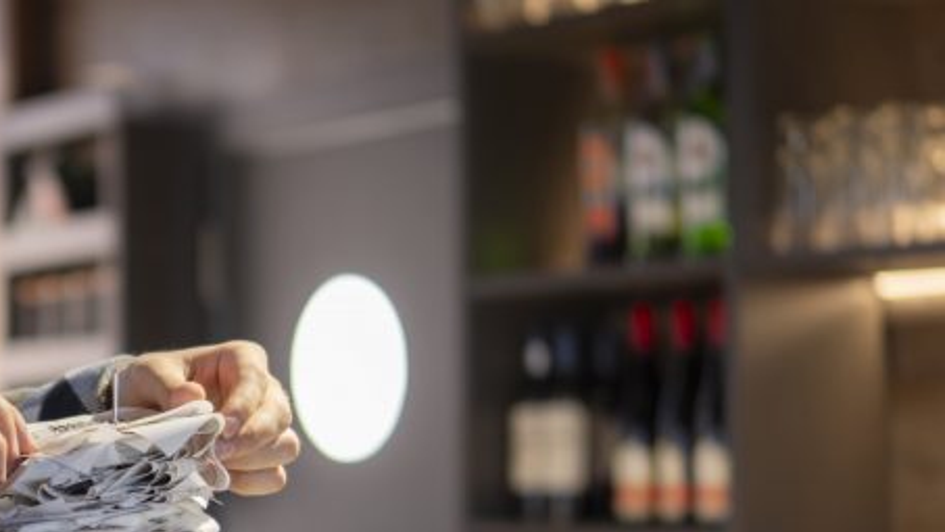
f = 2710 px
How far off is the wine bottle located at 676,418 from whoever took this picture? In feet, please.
11.4 ft
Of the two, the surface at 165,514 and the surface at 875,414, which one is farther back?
the surface at 875,414
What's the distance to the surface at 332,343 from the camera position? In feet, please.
14.0 ft
